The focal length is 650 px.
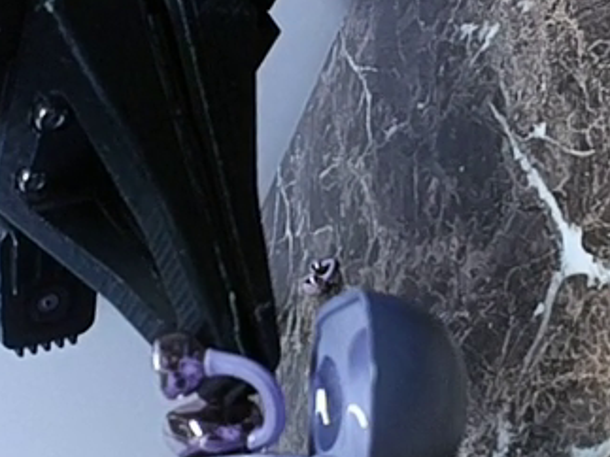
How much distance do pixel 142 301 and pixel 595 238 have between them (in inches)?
5.70

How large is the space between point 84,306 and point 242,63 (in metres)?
0.118

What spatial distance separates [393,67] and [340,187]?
0.097 m

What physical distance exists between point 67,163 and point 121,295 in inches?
1.23

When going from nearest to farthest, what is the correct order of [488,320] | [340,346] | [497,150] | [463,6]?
1. [340,346]
2. [488,320]
3. [497,150]
4. [463,6]

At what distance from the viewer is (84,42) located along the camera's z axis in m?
0.104

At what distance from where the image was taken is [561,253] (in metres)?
0.209

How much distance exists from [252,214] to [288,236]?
0.459m

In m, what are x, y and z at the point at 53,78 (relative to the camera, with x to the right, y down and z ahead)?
(-0.046, -0.027, 0.110)

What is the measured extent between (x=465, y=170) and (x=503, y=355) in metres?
0.097

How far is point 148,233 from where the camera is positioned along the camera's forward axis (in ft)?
0.368

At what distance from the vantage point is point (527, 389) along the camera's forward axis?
20.7 cm

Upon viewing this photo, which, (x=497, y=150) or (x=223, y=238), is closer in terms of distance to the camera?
(x=223, y=238)

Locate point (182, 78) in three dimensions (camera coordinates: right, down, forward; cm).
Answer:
(-2.2, -2.8, 11.6)

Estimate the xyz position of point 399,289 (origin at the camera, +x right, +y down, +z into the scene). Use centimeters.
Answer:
(4.8, 3.1, 32.9)

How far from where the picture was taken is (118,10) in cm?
10.8

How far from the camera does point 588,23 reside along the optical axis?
219 mm

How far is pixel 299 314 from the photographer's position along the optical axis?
0.485m

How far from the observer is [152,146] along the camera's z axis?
0.108 meters

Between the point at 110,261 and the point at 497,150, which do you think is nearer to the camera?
the point at 110,261

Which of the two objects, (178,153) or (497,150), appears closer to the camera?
(178,153)

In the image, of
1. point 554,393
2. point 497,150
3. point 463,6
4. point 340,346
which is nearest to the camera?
point 340,346

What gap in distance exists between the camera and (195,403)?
4.39 inches
